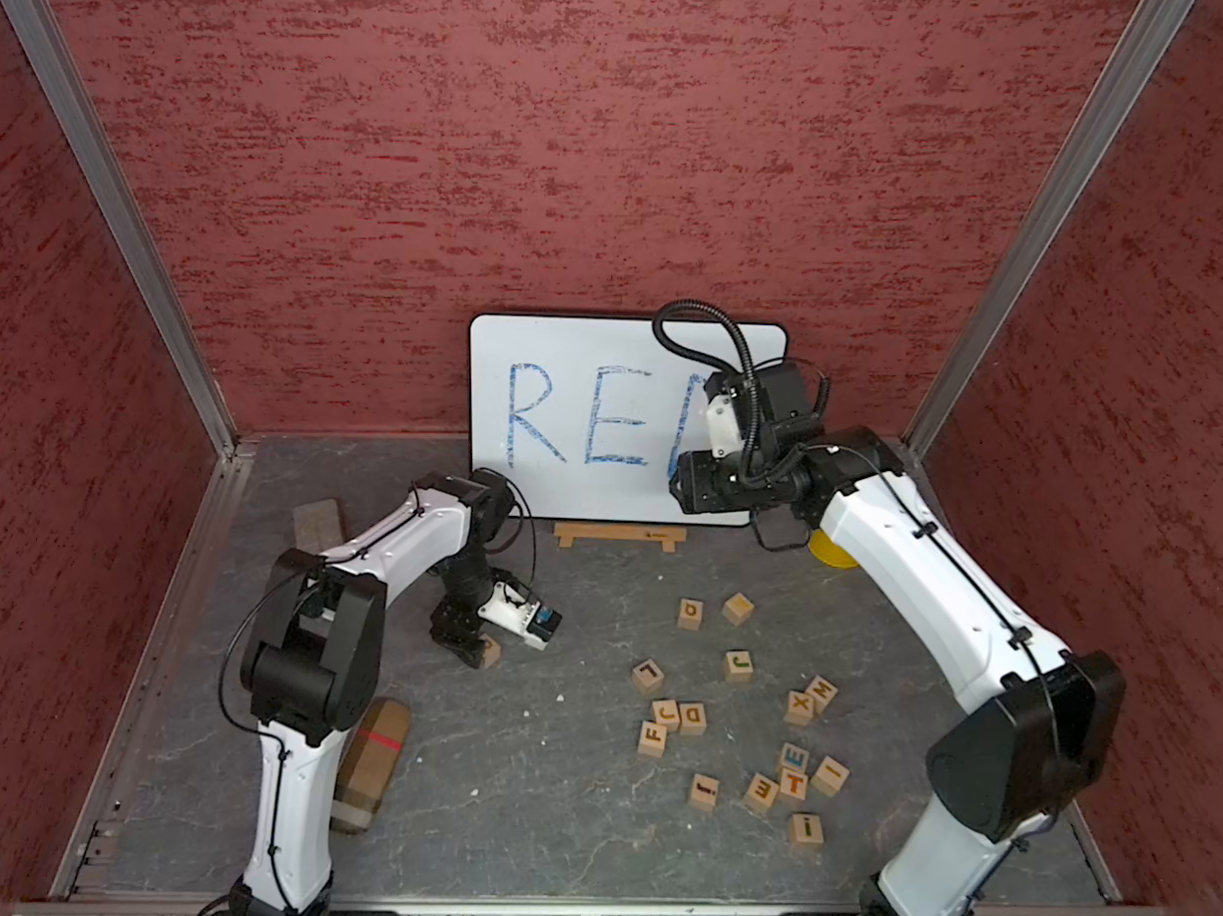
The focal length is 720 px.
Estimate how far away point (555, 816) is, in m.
0.84
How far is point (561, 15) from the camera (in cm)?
77.3
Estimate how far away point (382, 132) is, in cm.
86.9
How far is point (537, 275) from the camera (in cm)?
101.9
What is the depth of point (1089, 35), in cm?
80.0
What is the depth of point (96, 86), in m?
0.84
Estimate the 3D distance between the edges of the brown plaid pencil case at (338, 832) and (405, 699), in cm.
16.5
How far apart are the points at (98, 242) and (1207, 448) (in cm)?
128.7
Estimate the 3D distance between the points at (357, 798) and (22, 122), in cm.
83.4
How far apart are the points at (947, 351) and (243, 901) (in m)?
1.19
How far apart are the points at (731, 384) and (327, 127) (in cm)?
58.6
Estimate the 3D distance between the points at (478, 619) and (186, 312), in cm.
65.8
